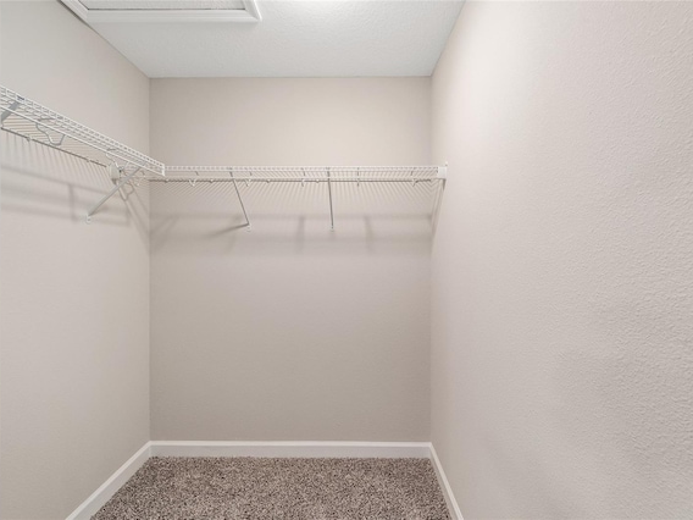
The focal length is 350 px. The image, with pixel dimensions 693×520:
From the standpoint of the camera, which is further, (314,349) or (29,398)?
(314,349)

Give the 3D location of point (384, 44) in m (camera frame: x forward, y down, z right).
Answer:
(1.88, -1.17, 0.21)

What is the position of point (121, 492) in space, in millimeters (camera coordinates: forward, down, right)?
(1946, 1293, -1250)

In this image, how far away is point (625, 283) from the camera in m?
0.64

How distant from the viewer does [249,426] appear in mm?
2280

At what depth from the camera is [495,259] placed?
1221 millimetres

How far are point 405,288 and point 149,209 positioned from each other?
1738 millimetres

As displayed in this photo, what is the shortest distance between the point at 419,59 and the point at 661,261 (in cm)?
187

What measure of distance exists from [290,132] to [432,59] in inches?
37.8

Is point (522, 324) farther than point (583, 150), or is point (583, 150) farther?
point (522, 324)

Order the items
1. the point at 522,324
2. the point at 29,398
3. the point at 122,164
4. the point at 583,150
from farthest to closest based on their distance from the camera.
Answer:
1. the point at 122,164
2. the point at 29,398
3. the point at 522,324
4. the point at 583,150

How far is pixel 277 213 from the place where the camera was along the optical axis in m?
2.24

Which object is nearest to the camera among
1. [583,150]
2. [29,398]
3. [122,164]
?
[583,150]

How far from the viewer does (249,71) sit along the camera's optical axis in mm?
2170

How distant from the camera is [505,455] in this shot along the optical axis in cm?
114

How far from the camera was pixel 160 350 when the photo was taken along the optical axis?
7.48 feet

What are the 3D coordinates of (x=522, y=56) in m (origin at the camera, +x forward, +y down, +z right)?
(1.02, -0.60, 0.52)

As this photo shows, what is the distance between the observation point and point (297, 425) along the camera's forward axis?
227 centimetres

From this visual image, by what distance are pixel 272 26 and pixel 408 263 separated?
4.94 ft

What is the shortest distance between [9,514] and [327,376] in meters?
1.50

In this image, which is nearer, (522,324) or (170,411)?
(522,324)

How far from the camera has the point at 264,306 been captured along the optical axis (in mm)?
2266

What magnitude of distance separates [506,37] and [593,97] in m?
0.56
